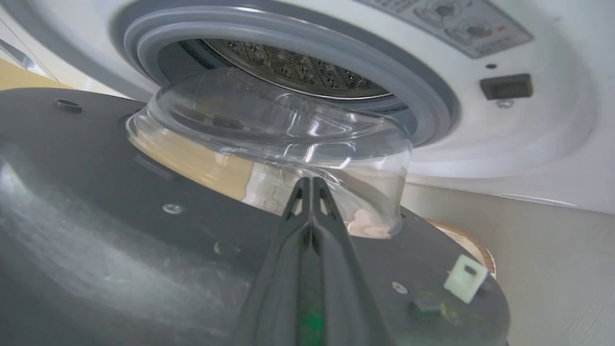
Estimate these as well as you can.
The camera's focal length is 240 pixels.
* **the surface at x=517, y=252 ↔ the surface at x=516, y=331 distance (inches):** 6
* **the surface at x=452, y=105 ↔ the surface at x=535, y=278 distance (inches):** 19
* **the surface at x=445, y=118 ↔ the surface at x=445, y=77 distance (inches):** 2
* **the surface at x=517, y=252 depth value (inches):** 18
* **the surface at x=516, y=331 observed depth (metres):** 0.43
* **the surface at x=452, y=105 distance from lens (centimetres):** 17
